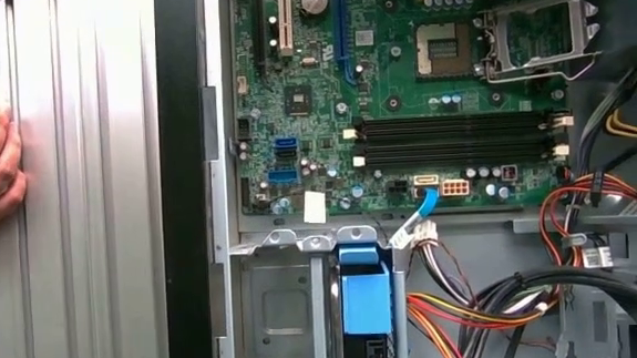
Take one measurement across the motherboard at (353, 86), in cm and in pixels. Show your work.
True span ≈ 25.0 cm
Opposite edges: (235, 86), (565, 86)
Span in the image = 565 - 235 = 330 px
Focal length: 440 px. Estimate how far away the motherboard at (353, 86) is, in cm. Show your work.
Depth = focal length * true span / span in the image = 440 * 25.0 / 330 = 33.3 cm
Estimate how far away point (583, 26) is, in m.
0.300
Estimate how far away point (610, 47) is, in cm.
28.8
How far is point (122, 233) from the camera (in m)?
0.375
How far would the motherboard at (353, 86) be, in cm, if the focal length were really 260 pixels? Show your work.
Depth = focal length * true span / span in the image = 260 * 25.0 / 330 = 19.7 cm
